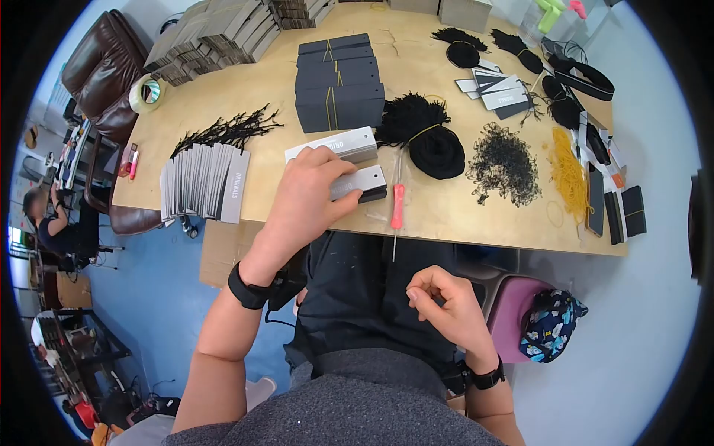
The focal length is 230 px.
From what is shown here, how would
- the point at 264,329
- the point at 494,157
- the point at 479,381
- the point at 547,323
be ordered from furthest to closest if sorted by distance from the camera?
the point at 264,329
the point at 547,323
the point at 494,157
the point at 479,381

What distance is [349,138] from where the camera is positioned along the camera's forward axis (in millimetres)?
297

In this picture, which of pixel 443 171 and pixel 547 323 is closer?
pixel 443 171

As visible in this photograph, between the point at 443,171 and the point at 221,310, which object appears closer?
the point at 221,310

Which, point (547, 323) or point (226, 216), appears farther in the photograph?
point (547, 323)

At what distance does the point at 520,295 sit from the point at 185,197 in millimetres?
875

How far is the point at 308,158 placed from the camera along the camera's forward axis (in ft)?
0.806

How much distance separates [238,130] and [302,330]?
414mm

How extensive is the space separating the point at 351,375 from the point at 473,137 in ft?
1.471

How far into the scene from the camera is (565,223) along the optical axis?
304mm

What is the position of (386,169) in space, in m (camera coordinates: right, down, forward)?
(0.041, -0.088, 0.331)

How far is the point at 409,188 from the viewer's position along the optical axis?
0.327 metres

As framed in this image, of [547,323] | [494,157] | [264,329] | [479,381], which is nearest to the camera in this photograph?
[479,381]

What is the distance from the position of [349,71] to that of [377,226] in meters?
0.238

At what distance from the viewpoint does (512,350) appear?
0.552 metres

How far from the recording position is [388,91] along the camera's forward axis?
36.1cm

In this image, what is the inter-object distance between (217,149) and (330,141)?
0.208 m

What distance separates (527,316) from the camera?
0.515 m

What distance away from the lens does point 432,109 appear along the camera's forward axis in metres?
0.326

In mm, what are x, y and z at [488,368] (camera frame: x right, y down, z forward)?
(182, 196, 236)

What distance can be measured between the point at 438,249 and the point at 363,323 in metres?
0.203

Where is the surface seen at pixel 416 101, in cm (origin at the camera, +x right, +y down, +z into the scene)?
(9.6, -21.1, 33.0)

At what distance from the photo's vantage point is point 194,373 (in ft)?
0.636
